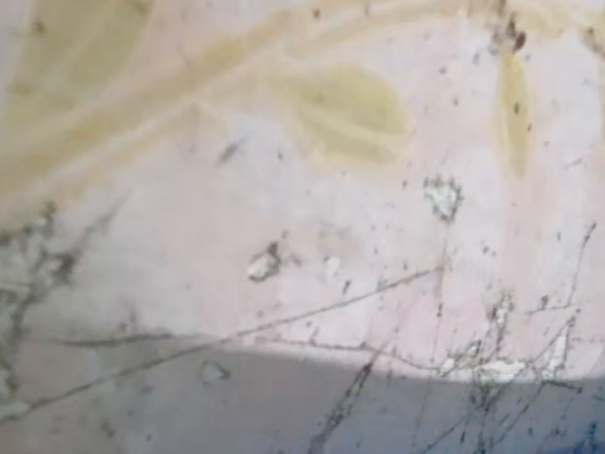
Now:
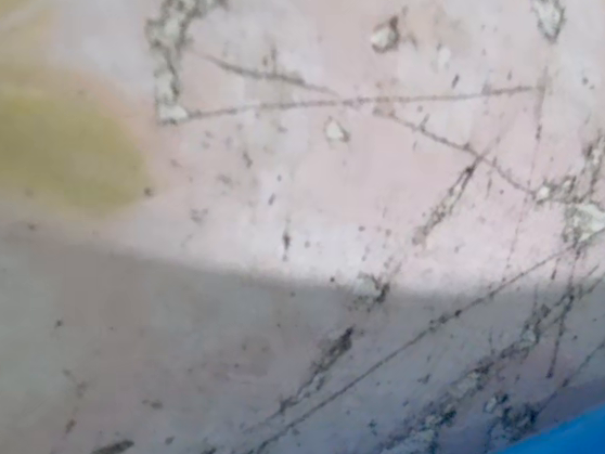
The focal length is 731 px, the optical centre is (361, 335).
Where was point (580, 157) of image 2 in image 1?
[485, 321]
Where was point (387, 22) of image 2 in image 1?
[265, 250]
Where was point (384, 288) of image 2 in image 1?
out of view
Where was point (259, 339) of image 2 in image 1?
out of view
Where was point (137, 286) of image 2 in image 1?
out of view
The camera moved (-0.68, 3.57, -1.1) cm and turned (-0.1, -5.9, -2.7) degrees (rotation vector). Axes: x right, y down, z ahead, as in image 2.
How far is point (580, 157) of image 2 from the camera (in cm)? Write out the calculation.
In image 1: (485, 321)
Lens distortion: small, but non-square pixels can throw off triangulation
Depth ≈ 16.2 cm
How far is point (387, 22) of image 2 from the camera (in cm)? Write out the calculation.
In image 1: (265, 250)
Lens distortion: small, but non-square pixels can throw off triangulation
Depth ≈ 11.9 cm
